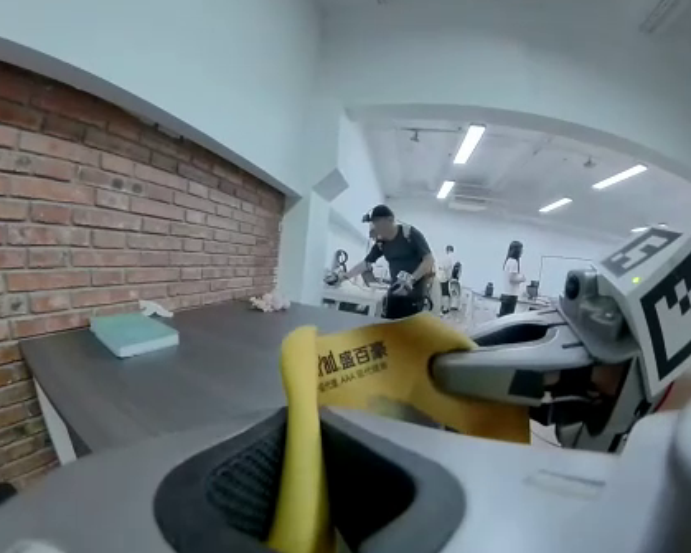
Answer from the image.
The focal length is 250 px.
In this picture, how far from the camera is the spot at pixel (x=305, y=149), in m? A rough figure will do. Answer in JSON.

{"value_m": 1.63}

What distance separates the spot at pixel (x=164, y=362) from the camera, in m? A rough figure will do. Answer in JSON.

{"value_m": 0.46}

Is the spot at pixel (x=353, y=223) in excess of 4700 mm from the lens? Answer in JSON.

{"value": false}

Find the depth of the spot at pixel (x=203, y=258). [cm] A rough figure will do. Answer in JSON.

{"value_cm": 99}

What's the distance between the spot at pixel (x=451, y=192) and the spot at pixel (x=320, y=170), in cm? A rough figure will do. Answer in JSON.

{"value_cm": 534}

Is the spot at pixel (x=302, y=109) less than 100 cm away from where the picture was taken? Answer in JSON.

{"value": false}

